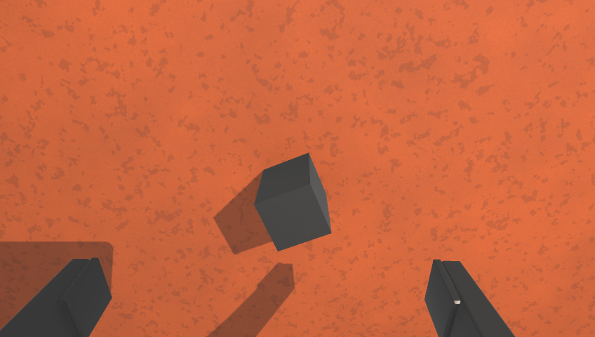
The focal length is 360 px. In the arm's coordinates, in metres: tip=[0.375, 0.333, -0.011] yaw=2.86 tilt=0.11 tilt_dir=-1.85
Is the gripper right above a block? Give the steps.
Block: at (292, 203)
Spot straight below the gripper: (274, 220)
Offset right in the image ≈ 0.006 m
Offset up in the image ≈ 0.007 m
Image right, in the arm's axes = (cos(yaw), sin(yaw)) = (cos(2.86), sin(2.86)) = (-0.961, 0.278)
Image up, in the arm's axes = (-sin(yaw), cos(yaw)) = (-0.278, -0.961)
Move = offset right × image right + offset up × image up = 0.006 × (-0.961, 0.278) + 0.007 × (-0.278, -0.961) = (-0.008, -0.005) m
New position = tip + move = (0.375, 0.333) + (-0.008, -0.005) = (0.367, 0.328) m
Distance to move = √((-0.008)² + (-0.005)²) = 0.009 m
Lined up (within 0.02 m)? 0.009 < 0.02, so yes
